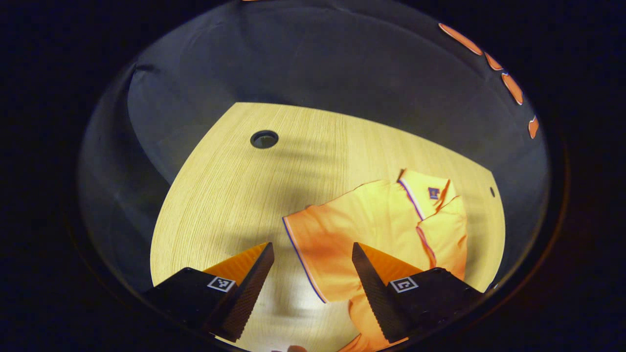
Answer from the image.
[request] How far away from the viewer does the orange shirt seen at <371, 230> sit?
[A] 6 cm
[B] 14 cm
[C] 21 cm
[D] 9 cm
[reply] C
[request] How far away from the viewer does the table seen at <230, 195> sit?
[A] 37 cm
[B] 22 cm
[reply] B
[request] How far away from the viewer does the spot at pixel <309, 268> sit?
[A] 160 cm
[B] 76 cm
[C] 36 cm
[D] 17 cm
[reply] D
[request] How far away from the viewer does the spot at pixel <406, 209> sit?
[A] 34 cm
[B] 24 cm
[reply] B
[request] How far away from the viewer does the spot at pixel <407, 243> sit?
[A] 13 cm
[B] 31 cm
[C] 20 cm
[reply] C
